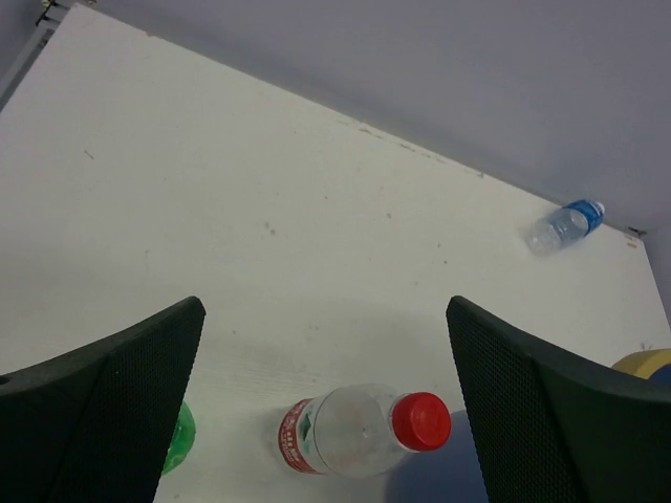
**Question:** How wide does the hand have to open to take the red cap?
**Answer:** 1.4 inches

**Question:** Give the depth of the red cap relative to the camera.
**Answer:** 9.1 inches

